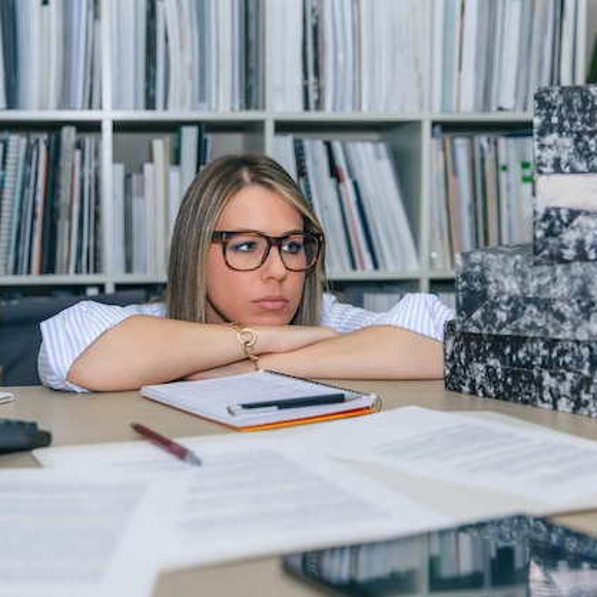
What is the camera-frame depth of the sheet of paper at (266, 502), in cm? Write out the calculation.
Edges: (35, 452), (447, 522)
Real span across the view ≈ 29.2 cm
Span in the image = √((447 − 35)² + (522 − 452)²) = 418 px
Focal length ≈ 930 px
Distance from the camera = focal length × real span ÷ span in the image = 930 × 29.2 ÷ 418 = 65.0 cm
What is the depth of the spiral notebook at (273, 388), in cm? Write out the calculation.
Edges: (140, 391), (378, 407)
Real span across the view ≈ 25.2 cm
Span in the image = √((378 − 140)² + (407 − 391)²) = 239 px
Distance from the camera = focal length × real span ÷ span in the image = 930 × 25.2 ÷ 239 = 98.1 cm
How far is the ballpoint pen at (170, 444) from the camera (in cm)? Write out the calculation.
Edges: (131, 424), (201, 464)
Real span across the view ≈ 7.0 cm
Span in the image = √((201 − 131)² + (464 − 424)²) = 81 px
Distance from the camera = focal length × real span ÷ span in the image = 930 × 7.0 ÷ 81 = 80.4 cm
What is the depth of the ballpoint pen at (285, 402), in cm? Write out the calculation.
Edges: (226, 410), (360, 395)
Real span across the view ≈ 13.7 cm
Span in the image = √((360 − 226)² + (410 − 395)²) = 135 px
Distance from the camera = focal length × real span ÷ span in the image = 930 × 13.7 ÷ 135 = 94.4 cm
